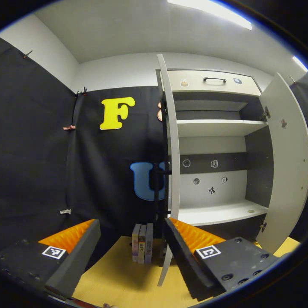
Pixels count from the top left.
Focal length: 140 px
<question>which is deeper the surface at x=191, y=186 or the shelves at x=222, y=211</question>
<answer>the surface at x=191, y=186</answer>
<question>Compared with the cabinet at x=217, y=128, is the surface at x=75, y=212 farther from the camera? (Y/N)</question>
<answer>Y</answer>
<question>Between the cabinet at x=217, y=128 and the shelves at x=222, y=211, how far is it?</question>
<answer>45.0cm</answer>
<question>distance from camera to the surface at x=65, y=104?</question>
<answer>86.0cm</answer>
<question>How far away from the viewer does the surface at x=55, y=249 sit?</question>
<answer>5.3cm</answer>
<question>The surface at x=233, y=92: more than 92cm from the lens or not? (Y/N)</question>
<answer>N</answer>
